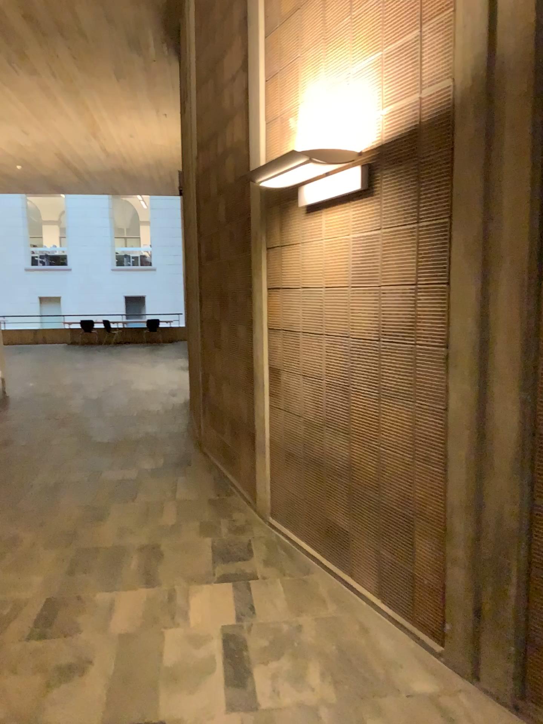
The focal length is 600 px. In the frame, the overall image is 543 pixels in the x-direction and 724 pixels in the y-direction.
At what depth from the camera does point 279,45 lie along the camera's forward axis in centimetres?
350

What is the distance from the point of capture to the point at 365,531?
9.80 ft

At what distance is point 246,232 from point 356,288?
147 cm

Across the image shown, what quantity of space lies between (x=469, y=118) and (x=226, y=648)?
2.34 metres

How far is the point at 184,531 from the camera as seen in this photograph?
3.88 meters

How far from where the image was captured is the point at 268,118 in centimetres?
369

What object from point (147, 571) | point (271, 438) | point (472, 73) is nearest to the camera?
point (472, 73)

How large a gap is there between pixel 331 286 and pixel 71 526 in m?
2.36

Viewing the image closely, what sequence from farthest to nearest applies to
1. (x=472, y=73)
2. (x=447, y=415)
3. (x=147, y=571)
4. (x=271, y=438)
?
(x=271, y=438), (x=147, y=571), (x=447, y=415), (x=472, y=73)

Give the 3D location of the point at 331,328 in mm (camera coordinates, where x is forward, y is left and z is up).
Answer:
(3158, -306, 167)

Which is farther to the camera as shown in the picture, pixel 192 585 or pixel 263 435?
pixel 263 435

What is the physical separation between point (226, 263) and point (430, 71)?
96.3 inches

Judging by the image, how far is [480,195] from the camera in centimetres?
216

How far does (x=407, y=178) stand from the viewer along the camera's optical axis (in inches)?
99.6

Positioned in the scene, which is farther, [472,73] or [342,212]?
[342,212]

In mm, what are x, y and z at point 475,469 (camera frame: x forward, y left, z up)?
(2271, -764, -413)

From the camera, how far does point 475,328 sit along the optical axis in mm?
2219

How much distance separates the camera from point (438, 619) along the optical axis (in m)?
2.53

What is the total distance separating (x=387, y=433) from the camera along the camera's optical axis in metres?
2.78

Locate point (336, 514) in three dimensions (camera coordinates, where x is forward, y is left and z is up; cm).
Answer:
(323, -34, -83)

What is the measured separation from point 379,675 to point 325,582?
804 millimetres

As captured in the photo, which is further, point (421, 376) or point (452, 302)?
point (421, 376)

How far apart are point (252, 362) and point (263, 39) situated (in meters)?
2.05
